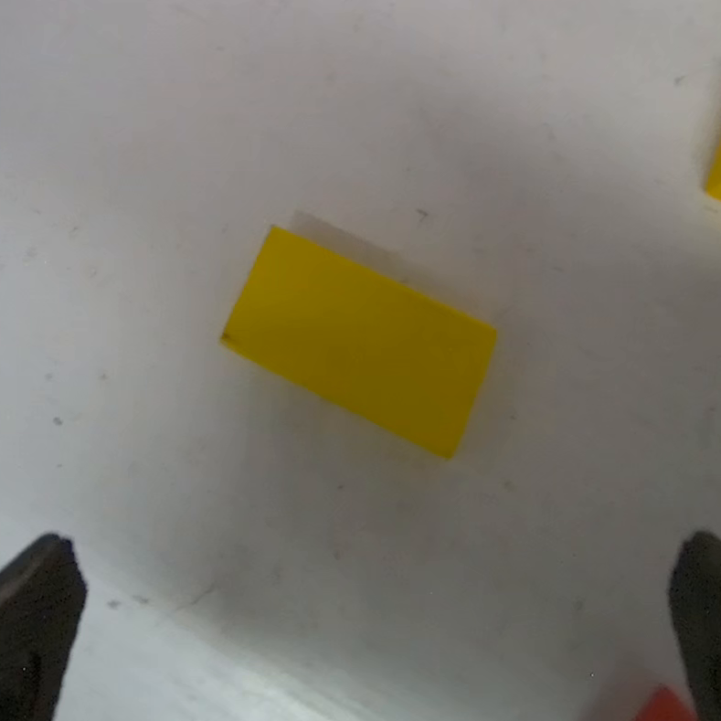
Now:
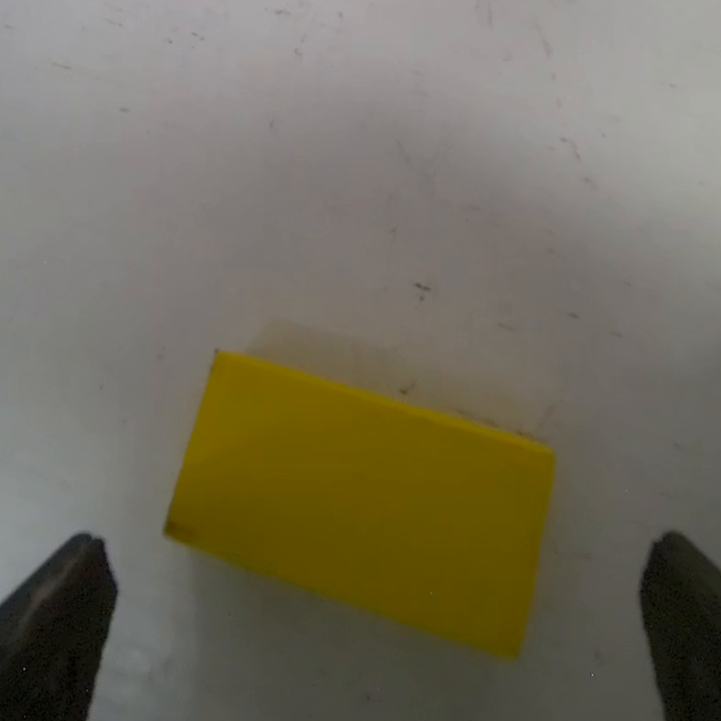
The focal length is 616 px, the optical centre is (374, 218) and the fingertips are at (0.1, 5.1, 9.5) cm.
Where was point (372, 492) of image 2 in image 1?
[370, 335]
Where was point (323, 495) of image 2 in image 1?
[336, 332]
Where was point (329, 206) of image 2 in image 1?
[363, 143]
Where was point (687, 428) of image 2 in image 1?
[599, 341]
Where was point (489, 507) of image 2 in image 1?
[449, 358]
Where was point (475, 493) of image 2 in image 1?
[441, 348]
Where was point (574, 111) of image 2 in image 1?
[555, 104]
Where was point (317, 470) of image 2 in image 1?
[334, 314]
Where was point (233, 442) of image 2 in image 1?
[277, 290]
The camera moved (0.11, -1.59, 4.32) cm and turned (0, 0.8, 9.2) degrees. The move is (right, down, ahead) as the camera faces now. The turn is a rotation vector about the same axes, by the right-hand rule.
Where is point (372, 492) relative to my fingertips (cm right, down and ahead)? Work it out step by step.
In image 1: (370, 335)
Lens distortion: small
Without the rotation = (370, 335) rotated by (0, -0.8, -9.2) degrees = (380, 335)
Shift in y = 335 - 492 = -157 px
Pixels from centre = 335 - 218 = 117 px
Depth = (focal length * move down - pixels from centre * move ahead) / shift = (616 * (-1.59) - 117 * 4.32) / (-157) = (-979.44 - 505.44) / (-157) = -1484.88 / (-157) = 9.5 cm
Right of the camera ~ 0.0 cm
Down from the camera ~ 3.9 cm
Offset = (right, down, depth) - fingertips = (0.0, 3.9, 9.5) - (0.1, 5.1, 9.5) = (-0.1, -1.2, 0.0) cm
Is that point where the fingertips would close? maybe
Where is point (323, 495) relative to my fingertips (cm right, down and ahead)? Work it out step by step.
In image 1: (336, 332)
Lens distortion: small
Without the rotation = (336, 332) rotated by (0, -0.8, -9.2) degrees = (346, 337)
Shift in y = 337 - 495 = -158 px
Pixels from centre = 337 - 218 = 119 px
Depth = (focal length * move down - pixels from centre * move ahead) / shift = (616 * (-1.59) - 119 * 4.32) / (-158) = (-979.44 - 514.08) / (-158) = -1493.52 / (-158) = 9.5 cm
Right of the camera ~ -0.8 cm
Down from the camera ~ 4.0 cm
Offset = (right, down, depth) - fingertips = (-0.8, 4.0, 9.5) - (0.1, 5.1, 9.5) = (-0.9, -1.1, 0.0) cm
Is that point where the fingertips would close? maybe
